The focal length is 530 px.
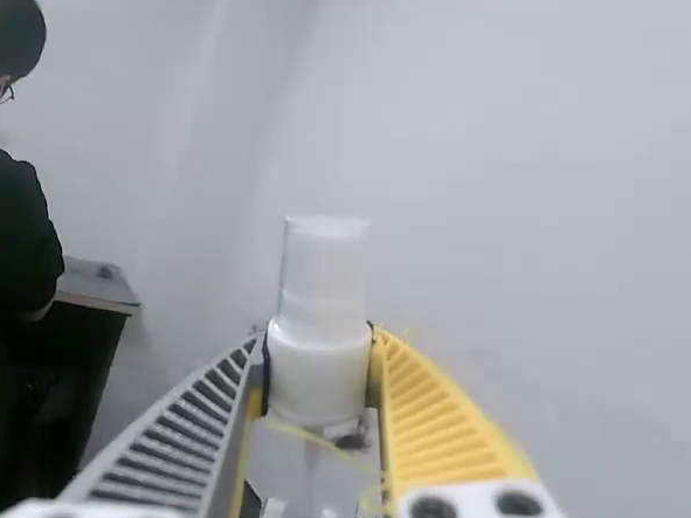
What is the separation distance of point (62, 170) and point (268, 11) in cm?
72.1

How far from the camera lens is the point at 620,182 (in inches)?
25.80

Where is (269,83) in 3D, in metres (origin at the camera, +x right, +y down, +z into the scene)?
(-0.199, -0.459, 1.376)

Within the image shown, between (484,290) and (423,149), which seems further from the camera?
(423,149)

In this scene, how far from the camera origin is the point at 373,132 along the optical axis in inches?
41.37

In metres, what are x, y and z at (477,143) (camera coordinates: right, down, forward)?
(0.210, -0.184, 0.841)

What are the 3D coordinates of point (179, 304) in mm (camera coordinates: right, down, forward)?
(-475, 130, 1518)

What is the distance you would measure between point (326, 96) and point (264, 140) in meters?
0.243

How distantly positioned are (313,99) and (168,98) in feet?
1.680

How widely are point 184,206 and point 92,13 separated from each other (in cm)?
55.0

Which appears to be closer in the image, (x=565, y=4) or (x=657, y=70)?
(x=657, y=70)

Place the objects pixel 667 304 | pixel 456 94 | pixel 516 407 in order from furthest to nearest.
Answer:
pixel 456 94
pixel 516 407
pixel 667 304

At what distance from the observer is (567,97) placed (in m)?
0.729

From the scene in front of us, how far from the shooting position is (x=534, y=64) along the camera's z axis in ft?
2.558

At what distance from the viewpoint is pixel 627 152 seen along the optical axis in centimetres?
65.4

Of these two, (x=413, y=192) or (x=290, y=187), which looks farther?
(x=290, y=187)

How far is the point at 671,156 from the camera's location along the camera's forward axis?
61.4cm

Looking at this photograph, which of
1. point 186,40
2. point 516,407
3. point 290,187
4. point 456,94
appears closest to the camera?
point 516,407

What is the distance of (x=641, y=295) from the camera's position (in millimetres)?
619

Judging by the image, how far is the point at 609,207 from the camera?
2.171 ft

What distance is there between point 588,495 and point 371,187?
2.030 ft

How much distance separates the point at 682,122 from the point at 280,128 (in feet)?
2.979

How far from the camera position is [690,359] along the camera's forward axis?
1.874ft
